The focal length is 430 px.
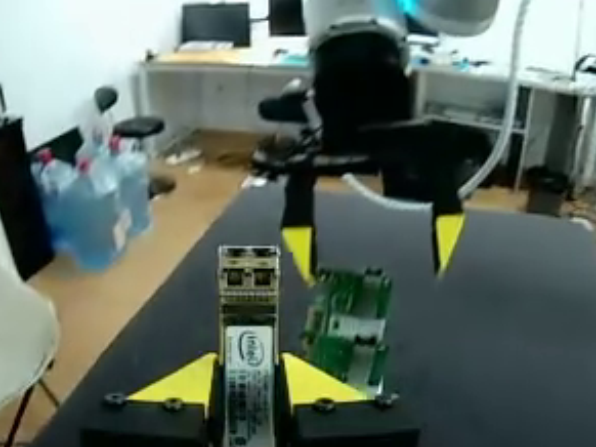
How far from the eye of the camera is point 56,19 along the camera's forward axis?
1.903 meters

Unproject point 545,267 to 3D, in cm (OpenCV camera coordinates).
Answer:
(39.5, 7.4, 60.2)

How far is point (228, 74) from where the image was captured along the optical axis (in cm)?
321.8

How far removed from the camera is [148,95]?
9.376 feet

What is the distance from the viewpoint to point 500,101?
2.613 m

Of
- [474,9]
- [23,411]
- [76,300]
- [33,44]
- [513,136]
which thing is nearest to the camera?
[474,9]

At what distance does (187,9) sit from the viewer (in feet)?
9.863

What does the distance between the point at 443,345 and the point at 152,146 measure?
9.589 ft

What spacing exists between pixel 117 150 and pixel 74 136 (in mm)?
559

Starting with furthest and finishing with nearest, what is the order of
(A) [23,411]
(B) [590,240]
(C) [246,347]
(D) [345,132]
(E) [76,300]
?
(E) [76,300] > (A) [23,411] > (B) [590,240] > (D) [345,132] > (C) [246,347]

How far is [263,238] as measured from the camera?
0.670 m

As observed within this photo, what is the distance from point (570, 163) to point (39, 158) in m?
3.091

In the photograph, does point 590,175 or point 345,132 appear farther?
point 590,175

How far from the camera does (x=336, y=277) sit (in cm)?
35.5

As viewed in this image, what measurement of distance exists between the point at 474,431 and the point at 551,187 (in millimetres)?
2304

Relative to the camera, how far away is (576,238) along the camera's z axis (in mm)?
674

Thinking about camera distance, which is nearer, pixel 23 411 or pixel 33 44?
pixel 23 411

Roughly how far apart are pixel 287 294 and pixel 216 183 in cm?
222.2

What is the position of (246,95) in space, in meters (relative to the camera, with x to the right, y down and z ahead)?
(-0.391, -1.003, 3.260)

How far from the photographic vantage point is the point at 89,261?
6.051 feet

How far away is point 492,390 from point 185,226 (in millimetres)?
1999

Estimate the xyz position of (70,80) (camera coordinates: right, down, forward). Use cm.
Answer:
(-129.9, -81.7, 213.9)

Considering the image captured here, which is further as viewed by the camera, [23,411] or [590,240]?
[23,411]
